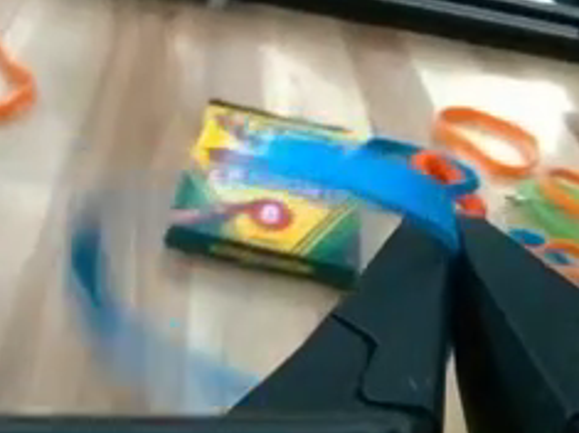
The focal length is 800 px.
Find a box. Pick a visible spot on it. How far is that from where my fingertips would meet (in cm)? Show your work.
Where the fingertips would meet: at (446, 266), depth ≈ 11.0 cm
Box: at (255, 220), depth ≈ 30.6 cm
Ahead = object depth - fingertip depth = 30.6 - 11.0 = 19.6 cm
Right of the fingertips ≈ -5.5 cm
Down from the fingertips ≈ 1.7 cm
Distance = √(ahead² + right² + down²) = √(19.6² + (-5.5)² + 1.7²) = 20.4 cm
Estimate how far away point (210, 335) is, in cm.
26.2
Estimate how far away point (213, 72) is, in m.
0.447
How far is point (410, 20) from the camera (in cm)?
58.2
